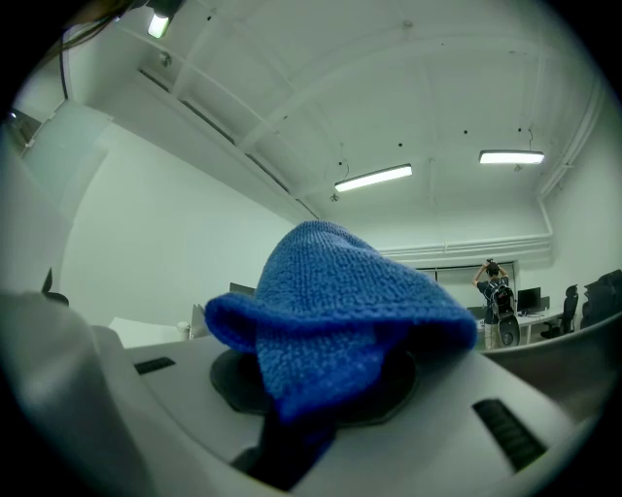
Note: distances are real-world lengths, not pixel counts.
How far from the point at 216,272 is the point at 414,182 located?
11.712 feet

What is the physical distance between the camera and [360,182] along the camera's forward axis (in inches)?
80.80

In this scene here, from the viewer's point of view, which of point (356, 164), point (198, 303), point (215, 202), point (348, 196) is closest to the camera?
point (198, 303)

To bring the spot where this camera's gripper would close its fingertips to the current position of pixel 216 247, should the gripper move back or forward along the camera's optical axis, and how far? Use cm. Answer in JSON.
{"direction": "forward", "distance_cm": 159.4}

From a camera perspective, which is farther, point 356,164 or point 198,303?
point 356,164

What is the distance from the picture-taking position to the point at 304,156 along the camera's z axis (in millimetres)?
2430

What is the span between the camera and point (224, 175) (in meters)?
1.976

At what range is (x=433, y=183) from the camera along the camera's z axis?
6.787ft

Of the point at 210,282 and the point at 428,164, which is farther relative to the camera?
the point at 428,164

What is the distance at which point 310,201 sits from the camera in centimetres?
364.8

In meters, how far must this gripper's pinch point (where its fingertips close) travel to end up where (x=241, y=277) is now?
2.149

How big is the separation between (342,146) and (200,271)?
2.742 metres

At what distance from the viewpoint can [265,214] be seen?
250.8 centimetres

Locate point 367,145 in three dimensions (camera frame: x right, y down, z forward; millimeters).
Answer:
(837, -1629, 2003)

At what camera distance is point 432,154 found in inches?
66.27

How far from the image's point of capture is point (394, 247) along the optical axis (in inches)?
102.62

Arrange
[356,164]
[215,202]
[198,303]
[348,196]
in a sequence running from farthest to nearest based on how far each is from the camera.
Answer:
[348,196] > [356,164] > [215,202] > [198,303]

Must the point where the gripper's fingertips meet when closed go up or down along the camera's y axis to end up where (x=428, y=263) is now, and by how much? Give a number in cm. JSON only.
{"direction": "down", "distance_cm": 27.4}

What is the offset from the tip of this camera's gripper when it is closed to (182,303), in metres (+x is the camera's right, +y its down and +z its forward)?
(-1.474, 0.576, 1.142)

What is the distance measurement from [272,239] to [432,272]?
3.192 metres

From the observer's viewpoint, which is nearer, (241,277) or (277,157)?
(241,277)

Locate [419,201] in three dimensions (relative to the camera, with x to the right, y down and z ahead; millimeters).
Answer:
(2215, -973, 2685)

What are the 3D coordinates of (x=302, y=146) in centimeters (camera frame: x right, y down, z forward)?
(-21.5, -172.7, 222.2)

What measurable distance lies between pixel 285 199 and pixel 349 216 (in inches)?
65.09

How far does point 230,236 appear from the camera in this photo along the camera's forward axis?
6.231 ft

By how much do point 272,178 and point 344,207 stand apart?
1.829m

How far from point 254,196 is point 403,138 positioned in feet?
8.598
